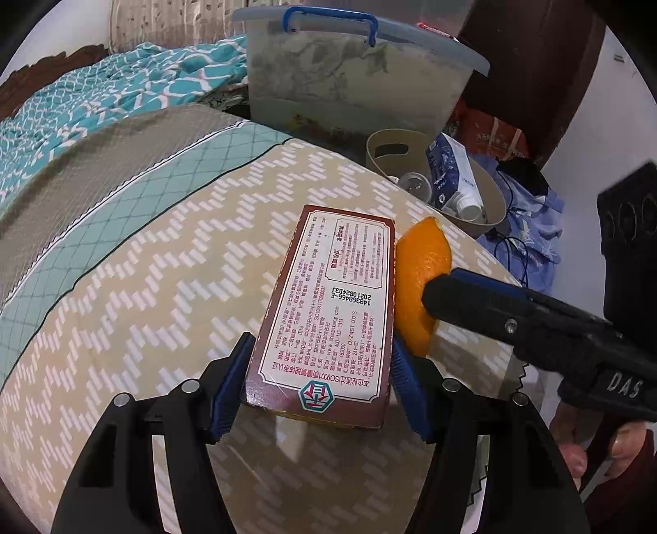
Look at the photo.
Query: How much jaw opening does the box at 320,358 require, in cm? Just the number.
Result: 5.7
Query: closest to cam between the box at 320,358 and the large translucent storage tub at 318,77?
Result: box
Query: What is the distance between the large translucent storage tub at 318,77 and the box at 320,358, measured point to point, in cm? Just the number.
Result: 44.0
